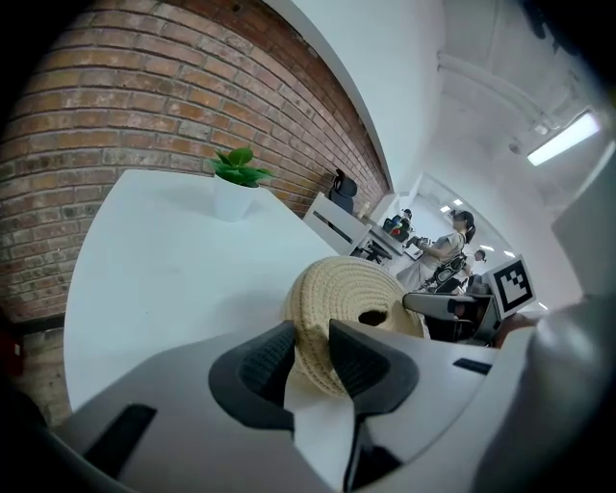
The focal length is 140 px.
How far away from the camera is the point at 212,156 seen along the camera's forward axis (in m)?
0.463

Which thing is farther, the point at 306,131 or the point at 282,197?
the point at 282,197

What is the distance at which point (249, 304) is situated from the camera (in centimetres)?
20.3

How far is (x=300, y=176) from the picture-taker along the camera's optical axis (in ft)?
2.914

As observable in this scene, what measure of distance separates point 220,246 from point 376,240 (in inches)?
59.73

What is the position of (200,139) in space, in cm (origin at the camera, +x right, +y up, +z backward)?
(-40.5, 40.4, -38.6)

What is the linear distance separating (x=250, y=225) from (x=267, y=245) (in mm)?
80

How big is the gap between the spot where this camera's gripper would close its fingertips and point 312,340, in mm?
22

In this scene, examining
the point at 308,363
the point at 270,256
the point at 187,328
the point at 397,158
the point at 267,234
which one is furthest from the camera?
the point at 397,158

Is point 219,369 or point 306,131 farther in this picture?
point 306,131

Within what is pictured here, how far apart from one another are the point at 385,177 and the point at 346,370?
2535 mm

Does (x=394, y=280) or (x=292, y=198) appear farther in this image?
(x=292, y=198)

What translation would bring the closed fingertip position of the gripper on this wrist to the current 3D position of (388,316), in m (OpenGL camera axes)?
(0.097, -0.038, -0.061)

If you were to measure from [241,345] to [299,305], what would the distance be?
0.059m

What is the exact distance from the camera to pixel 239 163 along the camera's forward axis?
27.6 centimetres

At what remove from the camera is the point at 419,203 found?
136.90 inches

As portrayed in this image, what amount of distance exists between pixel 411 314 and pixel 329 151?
1057mm

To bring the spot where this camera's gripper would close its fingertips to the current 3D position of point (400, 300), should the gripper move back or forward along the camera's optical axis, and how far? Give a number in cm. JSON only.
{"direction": "forward", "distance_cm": 8.2}

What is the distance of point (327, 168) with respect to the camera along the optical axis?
101.0 centimetres

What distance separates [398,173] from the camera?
6.088 feet

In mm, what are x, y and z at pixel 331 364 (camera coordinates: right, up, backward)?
(18, -96, -101)

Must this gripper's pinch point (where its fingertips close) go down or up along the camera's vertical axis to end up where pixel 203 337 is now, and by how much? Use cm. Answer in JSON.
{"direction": "down", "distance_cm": 5.2}

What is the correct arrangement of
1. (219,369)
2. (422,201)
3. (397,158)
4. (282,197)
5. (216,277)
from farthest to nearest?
1. (422,201)
2. (397,158)
3. (282,197)
4. (216,277)
5. (219,369)

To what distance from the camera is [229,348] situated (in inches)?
2.55

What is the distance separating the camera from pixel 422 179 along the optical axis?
256.9 centimetres

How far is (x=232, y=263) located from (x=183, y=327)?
13.7 cm

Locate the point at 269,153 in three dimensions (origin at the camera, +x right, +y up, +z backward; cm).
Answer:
(-19.9, 47.2, -63.6)
